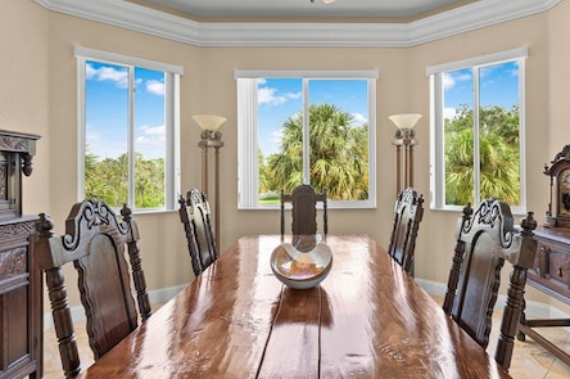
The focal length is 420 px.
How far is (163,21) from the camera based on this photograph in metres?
4.20

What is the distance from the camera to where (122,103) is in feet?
13.6

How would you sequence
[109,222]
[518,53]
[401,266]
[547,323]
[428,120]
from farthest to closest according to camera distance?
[428,120] > [518,53] > [547,323] > [401,266] > [109,222]

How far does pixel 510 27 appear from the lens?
3637 millimetres

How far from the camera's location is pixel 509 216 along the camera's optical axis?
1.25m

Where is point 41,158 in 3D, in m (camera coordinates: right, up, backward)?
(-1.99, 0.26, -3.61)

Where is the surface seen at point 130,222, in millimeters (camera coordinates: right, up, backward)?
(-572, -123, -1614)

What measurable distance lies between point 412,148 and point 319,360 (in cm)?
347

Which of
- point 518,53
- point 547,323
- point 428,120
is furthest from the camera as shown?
point 428,120

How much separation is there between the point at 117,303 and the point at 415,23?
3999mm

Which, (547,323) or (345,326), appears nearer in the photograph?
(345,326)

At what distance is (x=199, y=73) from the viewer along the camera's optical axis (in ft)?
14.8

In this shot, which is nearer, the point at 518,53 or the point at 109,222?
the point at 109,222

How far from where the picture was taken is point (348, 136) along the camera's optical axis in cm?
453

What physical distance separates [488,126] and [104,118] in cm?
367

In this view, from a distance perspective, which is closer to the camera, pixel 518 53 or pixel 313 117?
pixel 518 53

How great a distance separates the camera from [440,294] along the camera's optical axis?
4.14 metres

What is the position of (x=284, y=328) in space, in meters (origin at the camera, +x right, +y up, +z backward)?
(0.00, -0.42, -1.28)

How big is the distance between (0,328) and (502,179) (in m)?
3.94

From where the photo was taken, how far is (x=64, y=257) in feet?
3.88

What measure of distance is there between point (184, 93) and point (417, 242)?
115 inches

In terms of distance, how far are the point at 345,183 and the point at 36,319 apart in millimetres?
2983

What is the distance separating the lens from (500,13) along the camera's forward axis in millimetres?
3654
